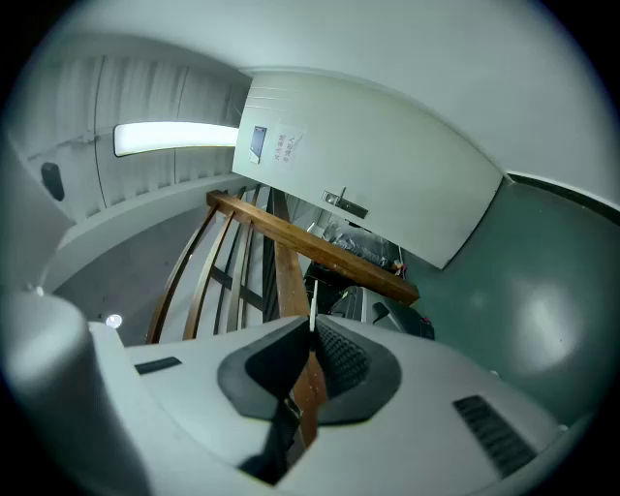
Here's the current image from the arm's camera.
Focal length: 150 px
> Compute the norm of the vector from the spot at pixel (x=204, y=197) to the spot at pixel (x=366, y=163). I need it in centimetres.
164 centimetres
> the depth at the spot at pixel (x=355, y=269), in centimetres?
124 centimetres
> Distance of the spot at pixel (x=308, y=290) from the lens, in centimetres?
161 centimetres
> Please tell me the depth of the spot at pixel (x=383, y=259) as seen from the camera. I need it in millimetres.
1710 millimetres
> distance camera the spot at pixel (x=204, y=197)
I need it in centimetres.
138 centimetres
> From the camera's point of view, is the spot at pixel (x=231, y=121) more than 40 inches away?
yes
